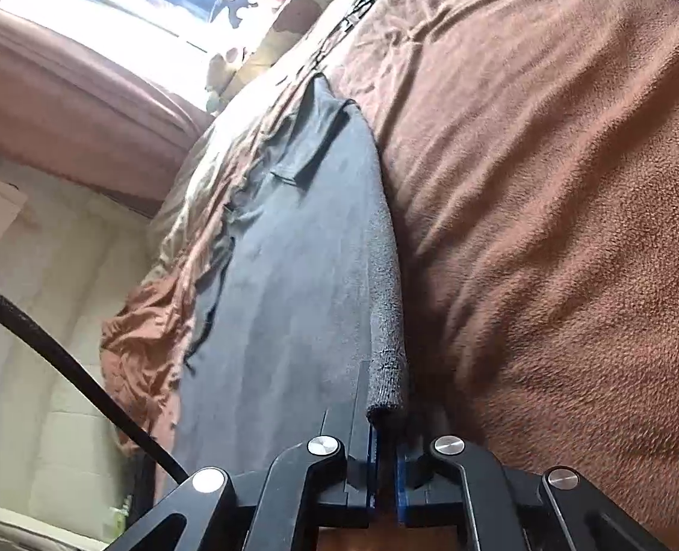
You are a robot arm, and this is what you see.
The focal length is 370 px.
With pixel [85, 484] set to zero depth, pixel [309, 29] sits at 0.50 metres.
